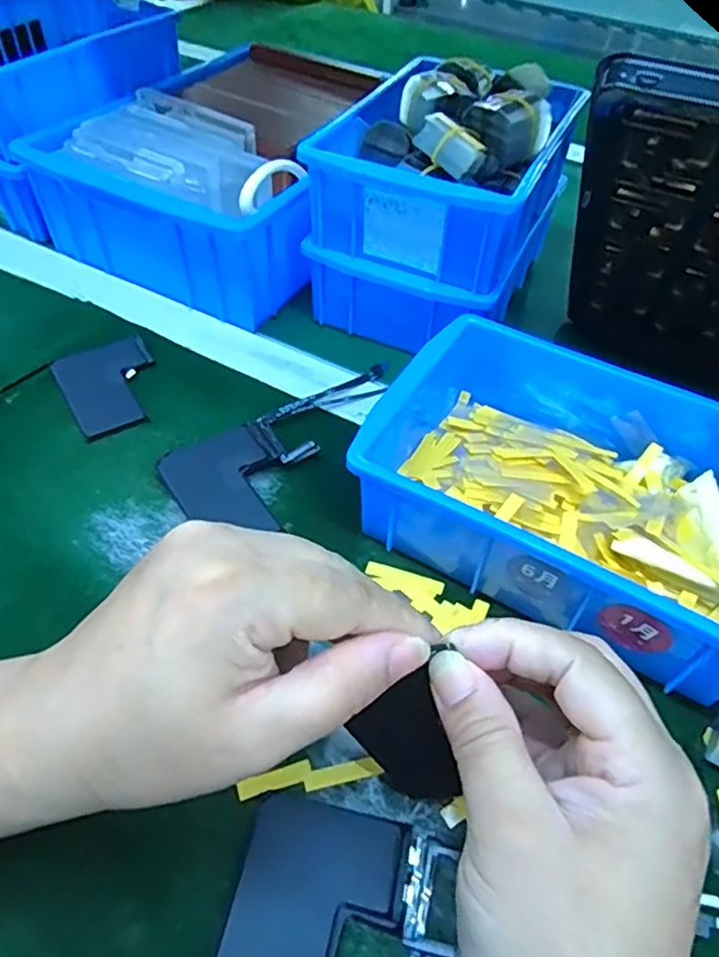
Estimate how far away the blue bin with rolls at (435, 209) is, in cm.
40.2
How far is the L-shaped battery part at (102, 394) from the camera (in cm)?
38.7
